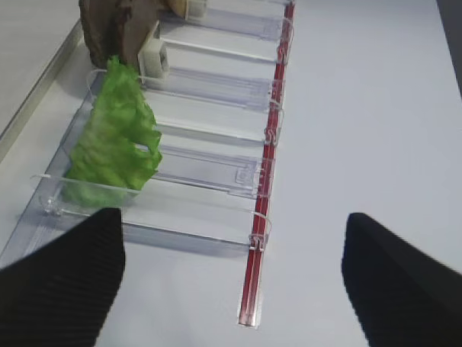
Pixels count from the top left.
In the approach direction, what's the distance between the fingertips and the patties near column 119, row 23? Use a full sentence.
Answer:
To be level with the patties near column 119, row 23, the gripper must still advance 225 millimeters.
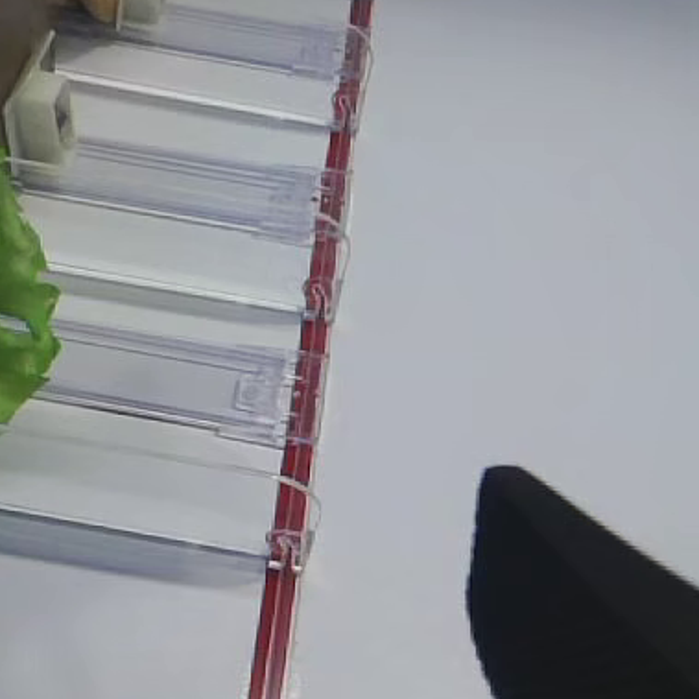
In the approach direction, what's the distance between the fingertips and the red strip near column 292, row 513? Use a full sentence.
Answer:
To be level with the red strip near column 292, row 513, the gripper must still advance 162 millimeters.
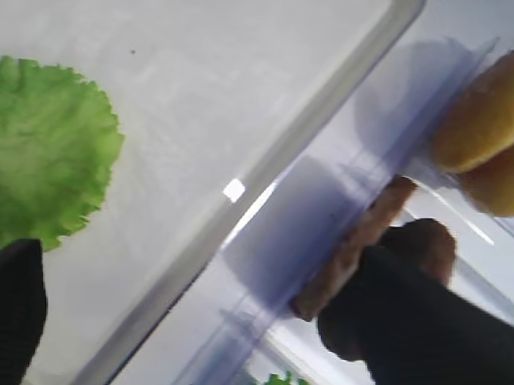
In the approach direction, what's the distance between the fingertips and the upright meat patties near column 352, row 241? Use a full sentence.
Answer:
To be level with the upright meat patties near column 352, row 241, the gripper must still advance 98 millimeters.
